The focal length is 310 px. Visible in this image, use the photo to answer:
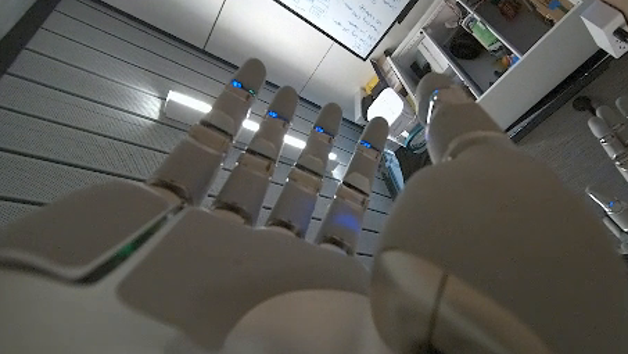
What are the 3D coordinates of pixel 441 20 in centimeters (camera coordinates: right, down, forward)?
(98.8, -112.0, 225.1)

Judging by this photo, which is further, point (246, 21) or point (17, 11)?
point (246, 21)

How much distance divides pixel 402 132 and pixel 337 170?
0.59 metres

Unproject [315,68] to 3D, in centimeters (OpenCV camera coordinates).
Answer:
(1.8, -87.1, 262.5)

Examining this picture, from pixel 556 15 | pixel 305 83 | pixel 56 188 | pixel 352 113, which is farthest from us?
pixel 352 113

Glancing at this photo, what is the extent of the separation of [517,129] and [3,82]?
2772mm

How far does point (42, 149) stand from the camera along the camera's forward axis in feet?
4.43

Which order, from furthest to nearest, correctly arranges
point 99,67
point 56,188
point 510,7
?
point 510,7 → point 99,67 → point 56,188

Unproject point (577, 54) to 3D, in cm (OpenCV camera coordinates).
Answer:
(152.0, -65.0, 163.5)

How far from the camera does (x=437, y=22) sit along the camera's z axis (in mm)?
2272

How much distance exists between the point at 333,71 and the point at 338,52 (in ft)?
0.58

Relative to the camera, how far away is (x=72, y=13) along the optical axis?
1864mm

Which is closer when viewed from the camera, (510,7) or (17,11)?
(17,11)

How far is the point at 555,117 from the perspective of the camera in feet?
5.92

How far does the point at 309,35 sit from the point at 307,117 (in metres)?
0.63

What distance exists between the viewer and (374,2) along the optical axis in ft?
6.83

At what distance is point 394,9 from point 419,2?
0.27 metres

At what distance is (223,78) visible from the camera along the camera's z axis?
2.34 meters

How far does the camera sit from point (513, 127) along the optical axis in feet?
6.55

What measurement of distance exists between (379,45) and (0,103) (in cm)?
214.6

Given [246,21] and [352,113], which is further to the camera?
[352,113]

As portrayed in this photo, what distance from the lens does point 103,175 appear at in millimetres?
1431

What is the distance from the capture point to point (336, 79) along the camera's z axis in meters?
2.72
